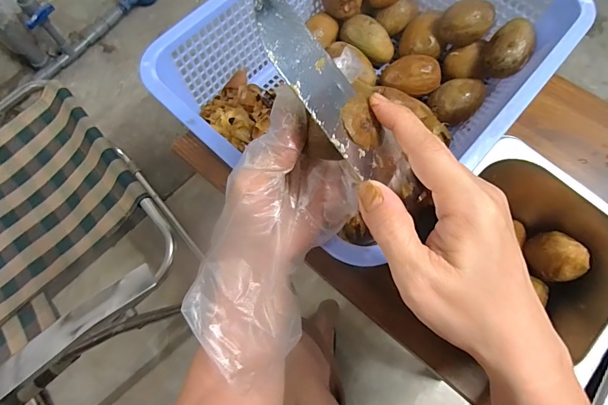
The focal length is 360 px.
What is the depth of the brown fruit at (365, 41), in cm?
45.5
